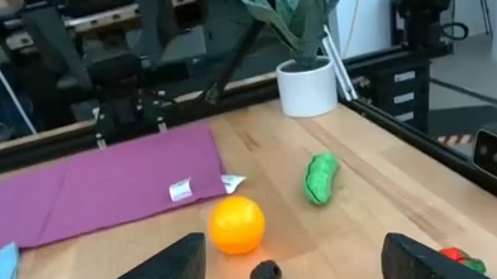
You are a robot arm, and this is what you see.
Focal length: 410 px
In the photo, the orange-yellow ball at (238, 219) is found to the left of the gripper.
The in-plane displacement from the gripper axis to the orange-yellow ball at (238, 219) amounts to 3 centimeters left and 11 centimeters down.
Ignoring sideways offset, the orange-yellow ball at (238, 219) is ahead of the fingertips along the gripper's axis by 24 centimeters.
